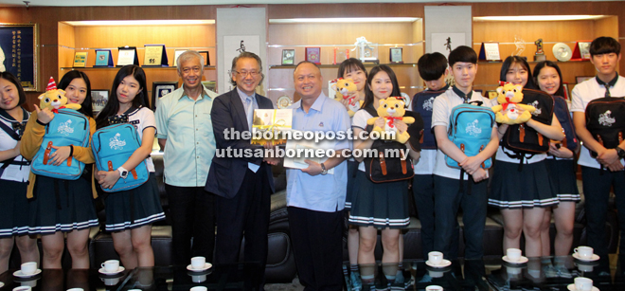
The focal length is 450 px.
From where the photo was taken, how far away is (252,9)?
4965mm

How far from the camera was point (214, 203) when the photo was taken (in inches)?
108

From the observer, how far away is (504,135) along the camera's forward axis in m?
2.59

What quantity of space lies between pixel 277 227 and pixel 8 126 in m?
1.75

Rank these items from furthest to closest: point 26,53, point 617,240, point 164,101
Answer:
1. point 26,53
2. point 617,240
3. point 164,101

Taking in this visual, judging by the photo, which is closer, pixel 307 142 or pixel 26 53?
pixel 307 142

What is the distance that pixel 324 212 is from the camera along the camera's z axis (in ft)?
7.98

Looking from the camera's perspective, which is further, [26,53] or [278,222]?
[26,53]

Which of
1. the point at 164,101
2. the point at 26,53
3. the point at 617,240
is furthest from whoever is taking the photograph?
the point at 26,53

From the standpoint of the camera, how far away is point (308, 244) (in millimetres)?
2506

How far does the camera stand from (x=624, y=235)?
9.37 feet

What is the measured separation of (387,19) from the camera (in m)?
5.09

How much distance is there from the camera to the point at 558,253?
9.51ft

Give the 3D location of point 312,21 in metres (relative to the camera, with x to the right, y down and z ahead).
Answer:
(-0.01, -1.42, 5.20)

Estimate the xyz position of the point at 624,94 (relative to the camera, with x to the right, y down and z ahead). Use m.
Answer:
(1.98, -0.32, 2.88)

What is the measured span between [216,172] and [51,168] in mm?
845

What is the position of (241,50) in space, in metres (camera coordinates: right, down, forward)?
(-0.77, -1.03, 4.92)

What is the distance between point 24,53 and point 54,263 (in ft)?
11.0

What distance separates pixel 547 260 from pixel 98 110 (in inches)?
181

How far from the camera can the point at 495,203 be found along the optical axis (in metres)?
2.61

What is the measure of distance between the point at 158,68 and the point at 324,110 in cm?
333

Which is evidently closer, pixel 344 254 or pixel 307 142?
pixel 307 142

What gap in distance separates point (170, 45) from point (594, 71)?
4.95m
